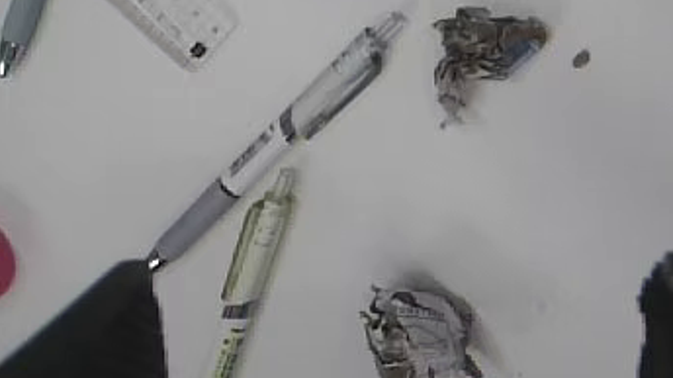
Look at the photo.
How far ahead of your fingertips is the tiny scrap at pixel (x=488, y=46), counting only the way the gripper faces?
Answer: Estimated 8.2 inches.
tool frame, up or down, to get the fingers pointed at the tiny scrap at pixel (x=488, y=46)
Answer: It's down.
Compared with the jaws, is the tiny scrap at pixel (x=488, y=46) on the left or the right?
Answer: The tiny scrap at pixel (x=488, y=46)? right.
